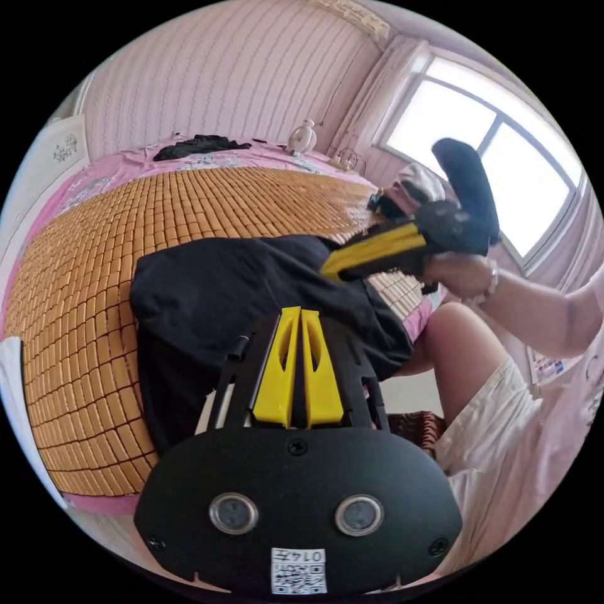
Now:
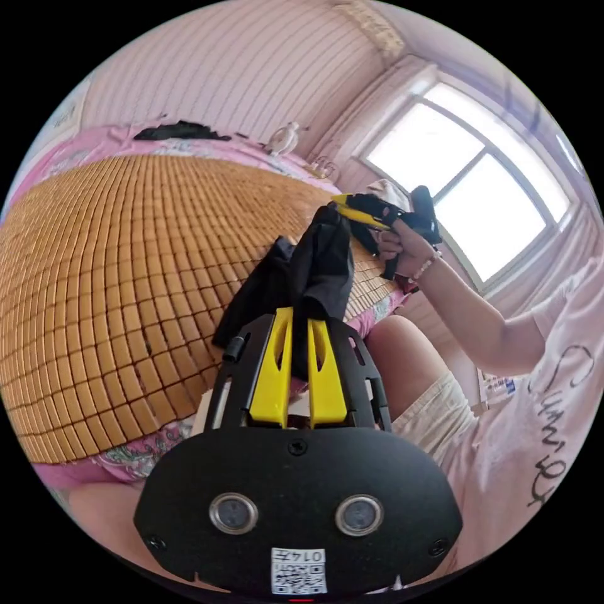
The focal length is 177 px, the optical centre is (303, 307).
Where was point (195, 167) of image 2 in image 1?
[227, 178]
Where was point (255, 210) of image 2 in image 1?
[297, 212]
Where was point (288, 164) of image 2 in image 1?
[312, 162]
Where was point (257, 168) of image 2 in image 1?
[286, 171]
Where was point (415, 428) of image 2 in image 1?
[482, 415]
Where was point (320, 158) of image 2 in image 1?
[341, 151]
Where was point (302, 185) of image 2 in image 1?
[333, 180]
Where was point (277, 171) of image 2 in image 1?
[305, 170]
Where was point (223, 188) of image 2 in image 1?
[261, 195]
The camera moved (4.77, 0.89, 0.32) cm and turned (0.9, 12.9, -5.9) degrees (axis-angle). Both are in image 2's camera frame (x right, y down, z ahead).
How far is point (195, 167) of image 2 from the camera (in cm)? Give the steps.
Match in image 1: (227, 178)
Lens distortion: too large to triangulate
Estimated depth ≈ 42.7 cm
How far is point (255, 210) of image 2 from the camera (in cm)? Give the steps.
Match in image 1: (297, 212)
Lens distortion: too large to triangulate
Estimated depth ≈ 45.5 cm
